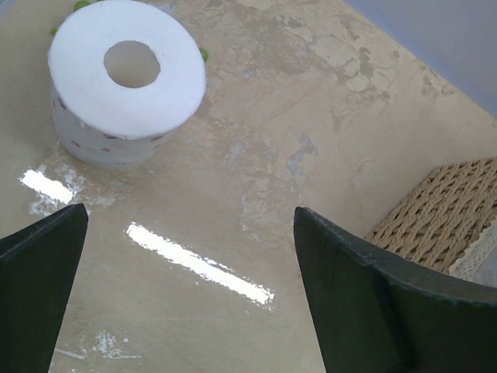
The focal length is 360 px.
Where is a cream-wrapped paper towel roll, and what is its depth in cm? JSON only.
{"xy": [127, 64], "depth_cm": 26.2}
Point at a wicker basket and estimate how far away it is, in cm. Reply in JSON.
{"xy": [444, 215], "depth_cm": 37.7}
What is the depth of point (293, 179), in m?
0.418
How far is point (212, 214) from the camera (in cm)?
37.1
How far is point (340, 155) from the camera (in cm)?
45.3
